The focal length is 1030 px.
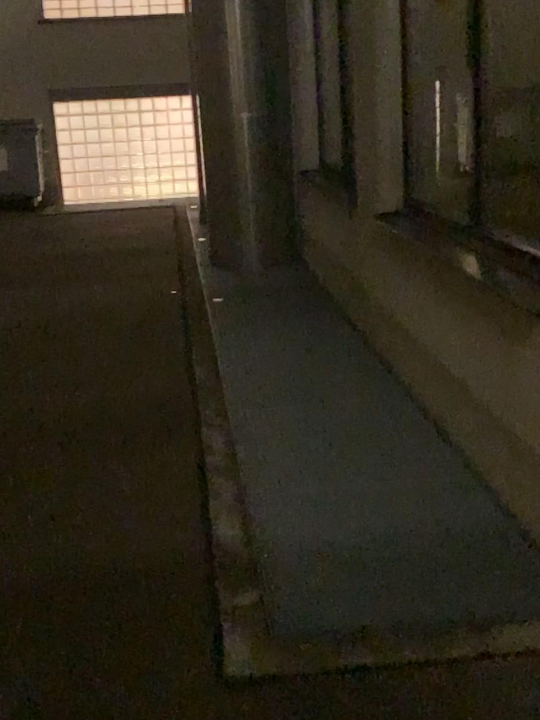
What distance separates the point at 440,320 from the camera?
443 centimetres

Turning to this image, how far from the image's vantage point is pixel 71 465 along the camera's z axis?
447cm

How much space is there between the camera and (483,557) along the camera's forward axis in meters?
3.36

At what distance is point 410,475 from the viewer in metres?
4.09

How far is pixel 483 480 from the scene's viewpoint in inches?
156

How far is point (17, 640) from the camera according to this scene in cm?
309

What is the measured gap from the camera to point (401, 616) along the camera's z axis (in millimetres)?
3042

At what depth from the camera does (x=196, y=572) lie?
340 centimetres

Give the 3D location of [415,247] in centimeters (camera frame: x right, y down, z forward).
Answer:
(69, -53, 484)

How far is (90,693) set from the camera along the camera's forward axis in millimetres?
2787
